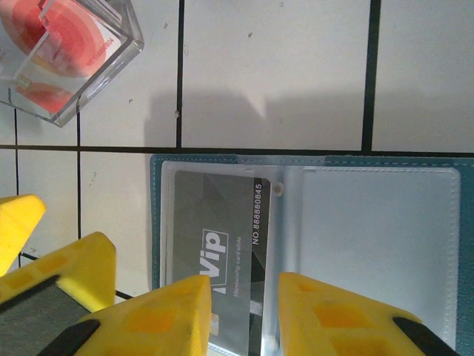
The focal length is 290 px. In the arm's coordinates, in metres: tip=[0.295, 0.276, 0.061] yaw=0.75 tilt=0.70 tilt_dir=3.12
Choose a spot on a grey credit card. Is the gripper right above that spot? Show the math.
Grey credit card: pixel (221, 211)
Going straight down, the gripper lands at: (290, 259)
Gap right in the picture ≈ -0.033 m
Gap up in the picture ≈ 0.020 m
Picture right, in the arm's axes = (cos(yaw), sin(yaw)) = (cos(0.75), sin(0.75)) = (0.732, 0.682)
Picture up, in the arm's axes = (-sin(yaw), cos(yaw)) = (-0.682, 0.732)
Move = gap right × picture right + gap up × picture up = -0.033 × (0.732, 0.682) + 0.020 × (-0.682, 0.732) = (-0.038, -0.008) m
Goal = tip + move = (0.295, 0.276) + (-0.038, -0.008) = (0.257, 0.268) m
Distance to move = √((-0.038)² + (-0.008)²) = 0.039 m
Lined up (within 0.02 m)? 0.039 ≥ 0.02, so no
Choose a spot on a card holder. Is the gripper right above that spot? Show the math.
Card holder: pixel (372, 231)
Going straight down, the gripper lands at: (290, 259)
Gap right in the picture ≈ 0.032 m
Gap up in the picture ≈ 0.014 m
Picture right, in the arm's axes = (cos(yaw), sin(yaw)) = (cos(0.75), sin(0.75)) = (0.732, 0.682)
Picture up, in the arm's axes = (-sin(yaw), cos(yaw)) = (-0.682, 0.732)
Move = gap right × picture right + gap up × picture up = 0.032 × (0.732, 0.682) + 0.014 × (-0.682, 0.732) = (0.014, 0.032) m
Goal = tip + move = (0.295, 0.276) + (0.014, 0.032) = (0.309, 0.308) m
Distance to move = √(0.014² + 0.032²) = 0.035 m
Lined up (within 0.02 m)? 0.035 ≥ 0.02, so no
